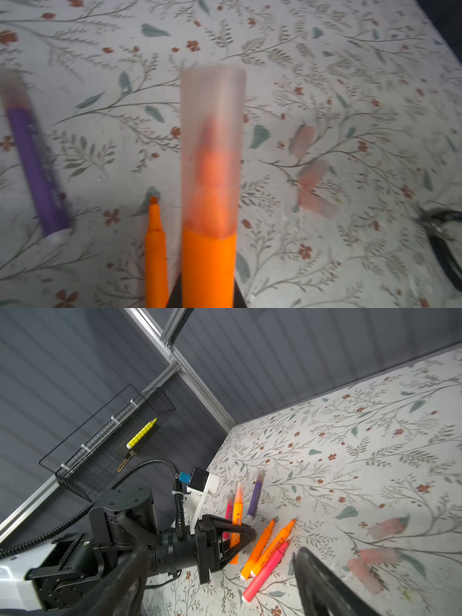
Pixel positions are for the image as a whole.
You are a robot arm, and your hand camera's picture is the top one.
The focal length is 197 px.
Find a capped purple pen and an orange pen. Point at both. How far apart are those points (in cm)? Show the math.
Capped purple pen: pixel (36, 167), depth ≈ 13.4 cm
Orange pen: pixel (209, 279), depth ≈ 4.4 cm
Difference across the image ≈ 11.7 cm
Depth difference = 13.4 - 4.4 = 9.0 cm
Straight-line distance = sqrt(difference across the image^2 + depth difference^2) = sqrt(11.7^2 + 9.0^2) = 14.8 cm
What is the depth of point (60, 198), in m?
0.136
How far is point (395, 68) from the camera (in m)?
0.336
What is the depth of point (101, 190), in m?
0.151
